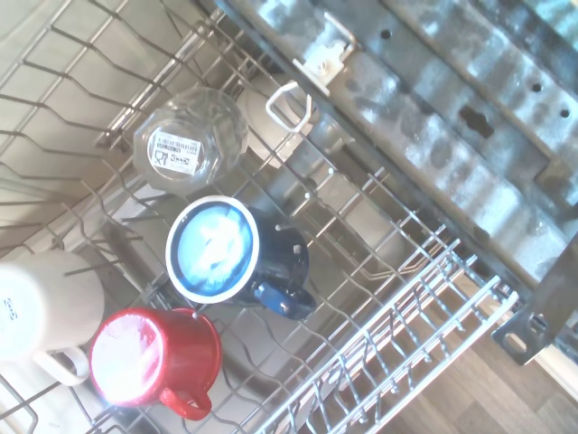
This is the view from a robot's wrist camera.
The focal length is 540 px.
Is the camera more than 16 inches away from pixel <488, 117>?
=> No
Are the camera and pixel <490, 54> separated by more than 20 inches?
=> No
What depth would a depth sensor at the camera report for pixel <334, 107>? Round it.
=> 12 inches
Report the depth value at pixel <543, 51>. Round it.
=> 11 inches
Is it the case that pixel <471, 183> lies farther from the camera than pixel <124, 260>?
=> No
